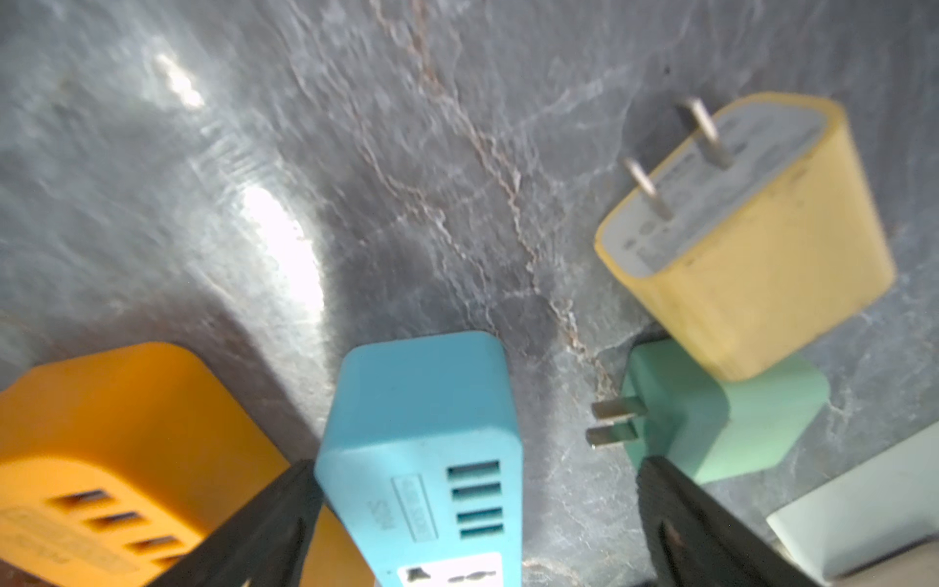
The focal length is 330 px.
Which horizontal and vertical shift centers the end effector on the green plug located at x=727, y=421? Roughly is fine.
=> right 7 centimetres, then up 2 centimetres
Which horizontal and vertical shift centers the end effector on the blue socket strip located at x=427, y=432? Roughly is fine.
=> left 1 centimetre, then up 3 centimetres
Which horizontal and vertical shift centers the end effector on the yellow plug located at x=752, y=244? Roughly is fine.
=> right 5 centimetres, then up 7 centimetres
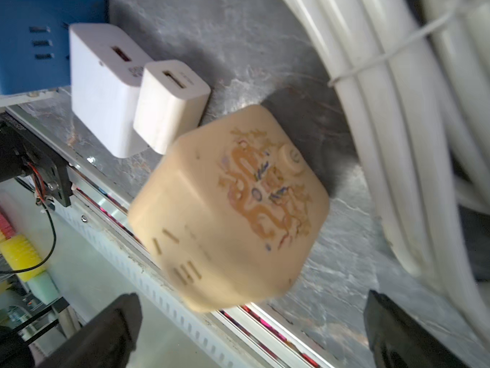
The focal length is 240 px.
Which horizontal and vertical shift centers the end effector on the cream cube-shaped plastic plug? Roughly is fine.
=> left 1 centimetre, then up 5 centimetres
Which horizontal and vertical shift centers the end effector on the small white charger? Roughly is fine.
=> left 4 centimetres, then up 6 centimetres
